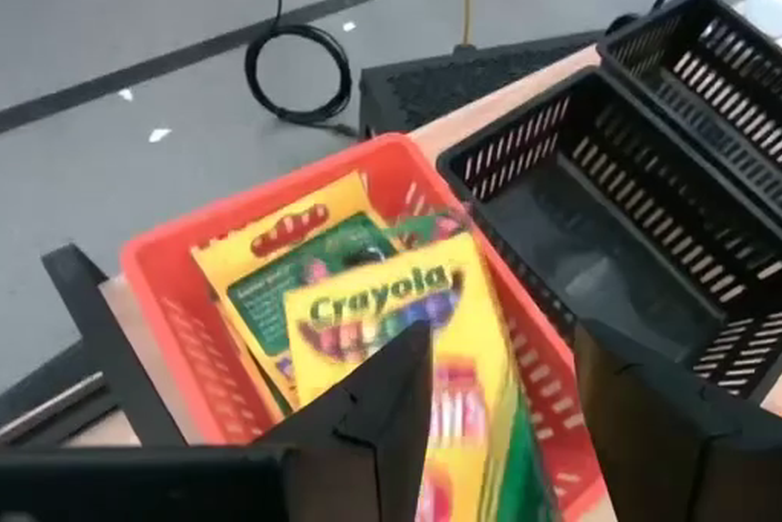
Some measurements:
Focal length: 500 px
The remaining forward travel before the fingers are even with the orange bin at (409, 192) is 11.0 centimeters.
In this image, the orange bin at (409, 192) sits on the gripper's left.
